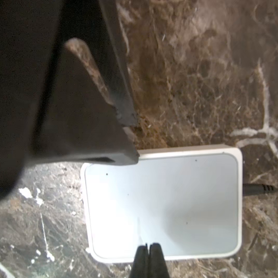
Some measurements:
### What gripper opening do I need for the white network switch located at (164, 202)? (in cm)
7.1 centimeters

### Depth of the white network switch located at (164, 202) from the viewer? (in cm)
11.3 centimeters

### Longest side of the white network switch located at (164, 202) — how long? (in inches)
4.0 inches

